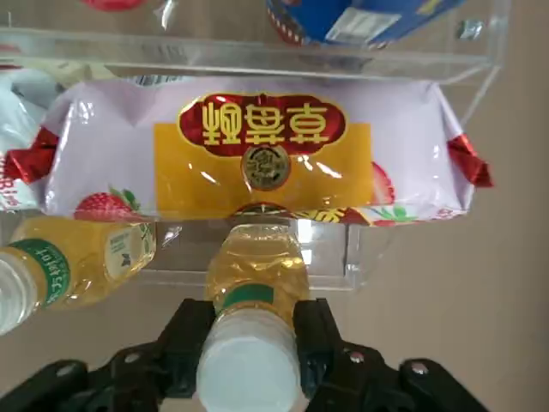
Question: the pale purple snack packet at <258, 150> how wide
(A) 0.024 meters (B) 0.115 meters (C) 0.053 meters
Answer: (C)

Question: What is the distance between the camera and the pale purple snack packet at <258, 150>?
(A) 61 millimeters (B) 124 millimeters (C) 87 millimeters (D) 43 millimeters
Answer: (B)

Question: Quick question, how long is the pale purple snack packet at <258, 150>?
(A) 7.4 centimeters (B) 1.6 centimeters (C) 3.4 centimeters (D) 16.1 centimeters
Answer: (D)

